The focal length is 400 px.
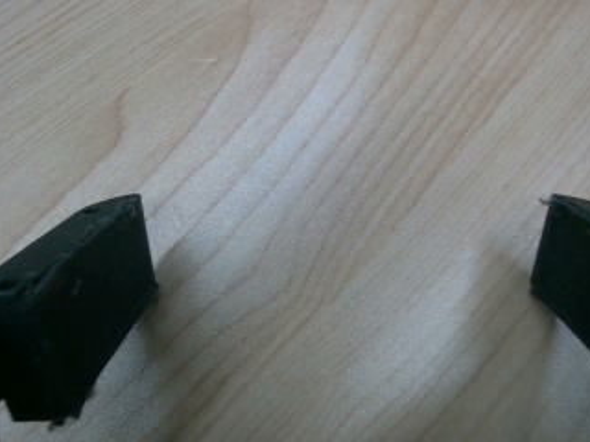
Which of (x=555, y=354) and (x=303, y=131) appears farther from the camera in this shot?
(x=303, y=131)

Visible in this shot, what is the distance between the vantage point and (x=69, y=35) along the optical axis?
13.1cm

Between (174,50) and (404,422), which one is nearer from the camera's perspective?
(404,422)

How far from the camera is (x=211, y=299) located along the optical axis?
0.10 meters

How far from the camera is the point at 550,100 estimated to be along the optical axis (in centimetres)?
11.6

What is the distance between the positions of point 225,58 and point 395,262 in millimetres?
81

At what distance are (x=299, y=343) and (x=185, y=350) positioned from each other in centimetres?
2.6

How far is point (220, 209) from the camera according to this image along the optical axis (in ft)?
0.35

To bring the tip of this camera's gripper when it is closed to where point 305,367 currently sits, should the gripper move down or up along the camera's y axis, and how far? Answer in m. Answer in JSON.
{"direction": "down", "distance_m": 0.038}

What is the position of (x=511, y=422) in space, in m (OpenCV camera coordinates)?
(0.047, 0.044, 0.084)

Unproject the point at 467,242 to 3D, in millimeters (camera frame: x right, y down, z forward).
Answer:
(44, 5, 100)

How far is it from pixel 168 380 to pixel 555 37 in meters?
0.15

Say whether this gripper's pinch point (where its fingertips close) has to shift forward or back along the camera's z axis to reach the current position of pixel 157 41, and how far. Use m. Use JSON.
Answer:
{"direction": "forward", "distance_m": 0.022}

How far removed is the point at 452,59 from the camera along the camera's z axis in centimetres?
12.3

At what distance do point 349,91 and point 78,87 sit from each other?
3.20 inches

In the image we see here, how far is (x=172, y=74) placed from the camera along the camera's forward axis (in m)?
0.12

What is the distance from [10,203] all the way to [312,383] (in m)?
0.09

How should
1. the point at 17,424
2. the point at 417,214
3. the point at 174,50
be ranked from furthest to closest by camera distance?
the point at 174,50, the point at 417,214, the point at 17,424

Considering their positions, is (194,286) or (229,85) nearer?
(194,286)

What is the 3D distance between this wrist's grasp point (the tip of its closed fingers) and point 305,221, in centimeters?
0.9

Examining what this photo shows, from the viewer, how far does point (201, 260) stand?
3.97 inches

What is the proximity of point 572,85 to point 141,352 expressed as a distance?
14.2 cm

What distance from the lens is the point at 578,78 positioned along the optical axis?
119 mm

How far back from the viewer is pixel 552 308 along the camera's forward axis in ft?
0.28

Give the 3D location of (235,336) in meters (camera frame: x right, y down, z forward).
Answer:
(-0.014, 0.027, 0.094)

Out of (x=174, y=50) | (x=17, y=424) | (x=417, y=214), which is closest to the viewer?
(x=17, y=424)

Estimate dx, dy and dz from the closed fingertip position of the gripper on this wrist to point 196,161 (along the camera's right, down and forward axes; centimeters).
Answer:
(-3.7, -1.2, 0.4)
